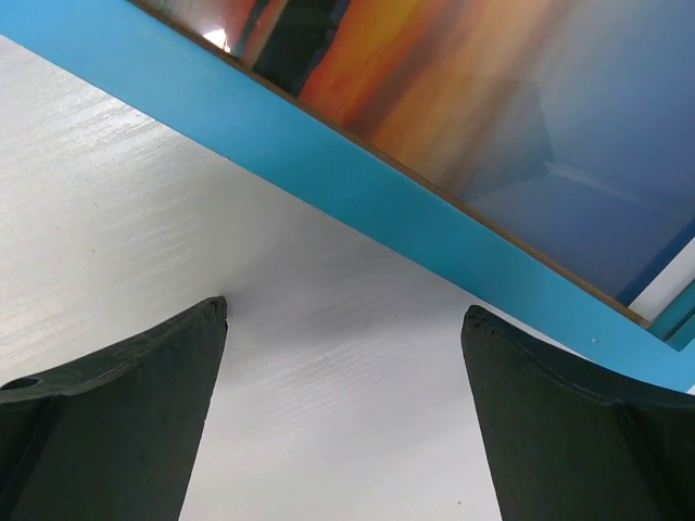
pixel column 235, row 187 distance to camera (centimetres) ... 13.4
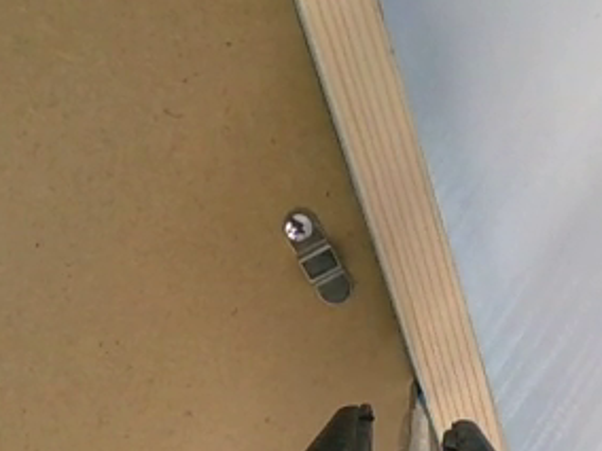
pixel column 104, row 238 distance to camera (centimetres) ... 18.7
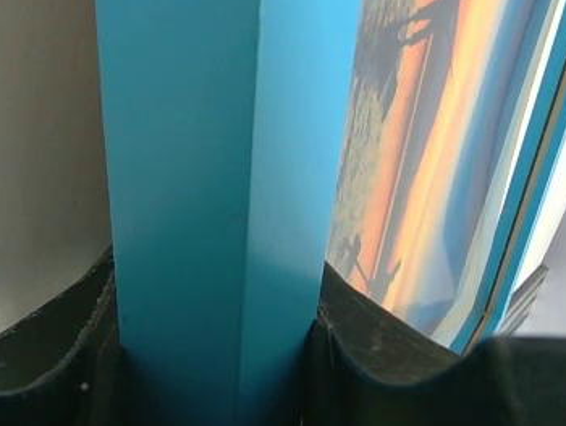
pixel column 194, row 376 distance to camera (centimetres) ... 8.3
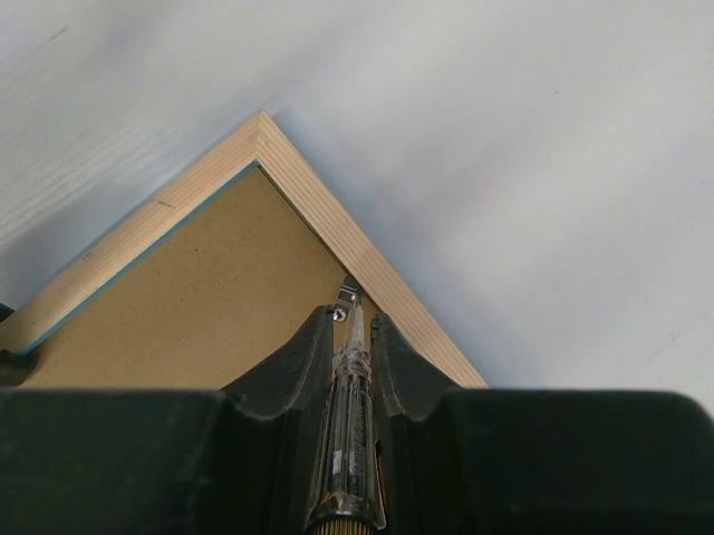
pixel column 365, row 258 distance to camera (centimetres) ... 18.5
